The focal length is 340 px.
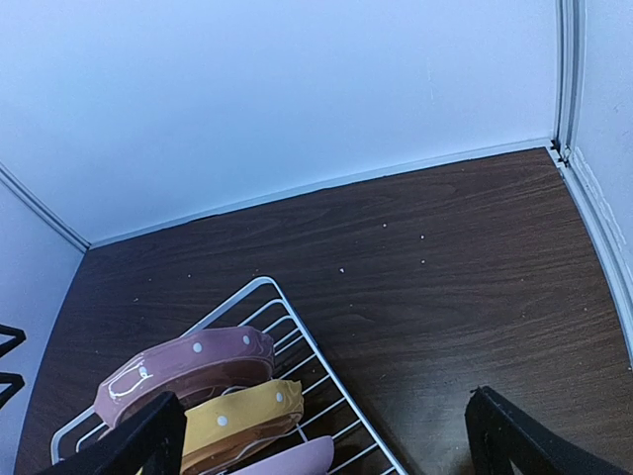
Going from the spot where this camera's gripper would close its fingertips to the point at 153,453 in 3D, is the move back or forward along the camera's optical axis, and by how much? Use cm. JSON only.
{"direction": "back", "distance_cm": 2.0}

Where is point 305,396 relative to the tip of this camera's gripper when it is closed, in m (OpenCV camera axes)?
(-0.020, 0.126, 0.256)

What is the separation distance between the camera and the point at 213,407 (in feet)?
0.620

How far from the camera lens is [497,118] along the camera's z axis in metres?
0.438

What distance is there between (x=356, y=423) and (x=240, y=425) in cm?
15.7

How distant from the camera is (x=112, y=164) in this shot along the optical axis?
0.586 meters

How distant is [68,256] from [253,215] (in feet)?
2.125

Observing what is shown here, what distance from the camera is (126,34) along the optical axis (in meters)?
0.377

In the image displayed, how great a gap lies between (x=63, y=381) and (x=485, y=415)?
2.581 feet

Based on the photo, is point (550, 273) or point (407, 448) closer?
point (407, 448)

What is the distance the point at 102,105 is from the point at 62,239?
0.526 metres

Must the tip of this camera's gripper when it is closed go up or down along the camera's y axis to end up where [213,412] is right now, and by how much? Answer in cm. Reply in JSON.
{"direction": "down", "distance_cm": 5.9}

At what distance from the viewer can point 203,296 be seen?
510mm

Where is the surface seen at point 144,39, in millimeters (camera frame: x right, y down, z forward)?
(-258, -287, 386)

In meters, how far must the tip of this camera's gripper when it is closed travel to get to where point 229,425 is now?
0.134

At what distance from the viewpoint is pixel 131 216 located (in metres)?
0.708

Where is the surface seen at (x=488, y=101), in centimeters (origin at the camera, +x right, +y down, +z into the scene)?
(24.2, -19.4, 42.0)

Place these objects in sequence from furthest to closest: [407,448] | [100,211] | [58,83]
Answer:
1. [100,211]
2. [58,83]
3. [407,448]

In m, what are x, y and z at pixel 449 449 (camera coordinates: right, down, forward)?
(0.123, 0.205, 0.260)

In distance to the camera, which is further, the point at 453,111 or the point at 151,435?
the point at 453,111

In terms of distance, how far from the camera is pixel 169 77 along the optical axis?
0.437 meters

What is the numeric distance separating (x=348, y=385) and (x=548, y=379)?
214mm

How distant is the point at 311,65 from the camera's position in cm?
41.6

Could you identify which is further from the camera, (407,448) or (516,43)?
(516,43)

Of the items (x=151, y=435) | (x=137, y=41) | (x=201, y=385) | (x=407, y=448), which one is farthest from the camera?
(x=137, y=41)

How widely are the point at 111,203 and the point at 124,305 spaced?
258mm

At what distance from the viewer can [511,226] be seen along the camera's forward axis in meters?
0.377
